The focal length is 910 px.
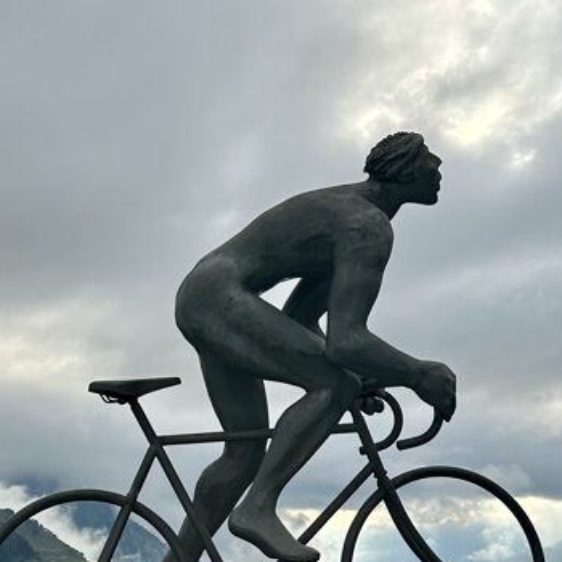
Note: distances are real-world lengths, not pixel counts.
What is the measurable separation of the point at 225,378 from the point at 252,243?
952 millimetres

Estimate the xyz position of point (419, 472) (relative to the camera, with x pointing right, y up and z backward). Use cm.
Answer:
(94, -130, -616)

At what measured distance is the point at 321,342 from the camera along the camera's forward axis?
19.8 feet

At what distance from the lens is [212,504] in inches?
244

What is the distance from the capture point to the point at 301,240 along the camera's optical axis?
6166 mm

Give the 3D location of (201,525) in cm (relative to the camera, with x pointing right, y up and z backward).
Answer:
(-53, -163, -598)

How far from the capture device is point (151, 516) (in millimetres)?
5881

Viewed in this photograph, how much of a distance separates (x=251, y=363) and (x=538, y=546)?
2.25m

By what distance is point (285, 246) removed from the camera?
6.20 metres

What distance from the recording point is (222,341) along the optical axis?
19.9 feet

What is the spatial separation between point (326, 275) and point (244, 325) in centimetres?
72

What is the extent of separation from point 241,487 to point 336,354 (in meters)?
1.25

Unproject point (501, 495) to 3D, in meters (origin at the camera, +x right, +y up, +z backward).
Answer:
(1.46, -1.42, -6.03)

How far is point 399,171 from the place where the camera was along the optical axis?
6.44 meters

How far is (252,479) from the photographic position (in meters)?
6.32

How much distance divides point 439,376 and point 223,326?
4.73 feet

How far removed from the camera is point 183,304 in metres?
6.25

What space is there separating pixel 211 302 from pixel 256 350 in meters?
0.46
